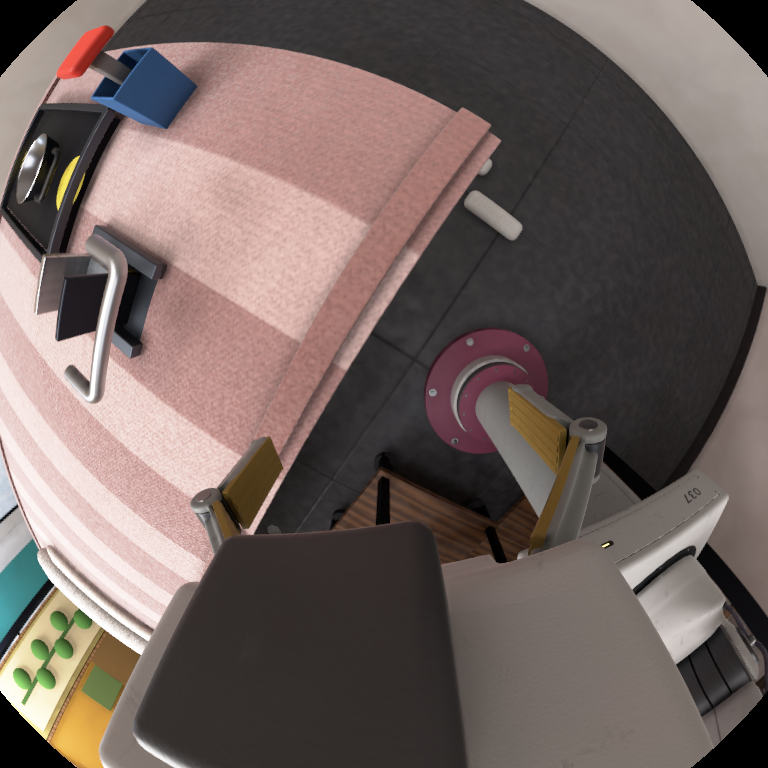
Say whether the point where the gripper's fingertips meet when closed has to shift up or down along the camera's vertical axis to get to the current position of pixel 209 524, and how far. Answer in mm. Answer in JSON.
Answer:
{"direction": "down", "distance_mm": 34}

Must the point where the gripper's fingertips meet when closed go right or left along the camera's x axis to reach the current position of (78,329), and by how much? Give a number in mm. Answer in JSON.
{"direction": "left", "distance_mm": 283}

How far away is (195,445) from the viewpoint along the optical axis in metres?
0.280

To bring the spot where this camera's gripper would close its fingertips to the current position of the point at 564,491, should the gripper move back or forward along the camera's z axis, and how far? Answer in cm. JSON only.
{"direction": "back", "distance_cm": 9.5}

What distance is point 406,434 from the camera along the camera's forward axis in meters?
1.114

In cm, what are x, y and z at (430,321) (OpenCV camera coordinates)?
(15.8, -21.2, 98.3)

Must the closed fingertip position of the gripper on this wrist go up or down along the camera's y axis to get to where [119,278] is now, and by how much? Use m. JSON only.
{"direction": "up", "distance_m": 0.102}

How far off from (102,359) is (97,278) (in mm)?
80

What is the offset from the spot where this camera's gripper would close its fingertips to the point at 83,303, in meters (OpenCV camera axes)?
(-0.269, -0.099, -0.013)

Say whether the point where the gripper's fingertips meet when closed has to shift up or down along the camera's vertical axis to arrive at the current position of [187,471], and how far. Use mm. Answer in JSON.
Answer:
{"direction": "down", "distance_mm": 77}

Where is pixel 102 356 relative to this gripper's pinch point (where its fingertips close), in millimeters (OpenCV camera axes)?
(-224, -49, -13)

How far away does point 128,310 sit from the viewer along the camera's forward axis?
227 millimetres

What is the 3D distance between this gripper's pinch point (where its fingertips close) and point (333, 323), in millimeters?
104

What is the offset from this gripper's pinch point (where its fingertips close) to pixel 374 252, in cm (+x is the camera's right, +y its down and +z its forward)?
(-1.0, -12.8, 3.9)

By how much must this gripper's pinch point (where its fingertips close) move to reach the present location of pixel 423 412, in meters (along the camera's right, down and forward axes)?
(0.143, 0.077, 0.915)

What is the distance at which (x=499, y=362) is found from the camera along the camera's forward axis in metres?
0.903

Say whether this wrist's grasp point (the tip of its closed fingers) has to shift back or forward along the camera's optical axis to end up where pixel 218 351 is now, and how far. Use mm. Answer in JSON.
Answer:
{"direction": "forward", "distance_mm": 76}

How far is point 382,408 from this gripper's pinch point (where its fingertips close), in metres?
0.914

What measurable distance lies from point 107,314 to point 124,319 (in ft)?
0.372

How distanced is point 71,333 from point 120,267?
10.4cm
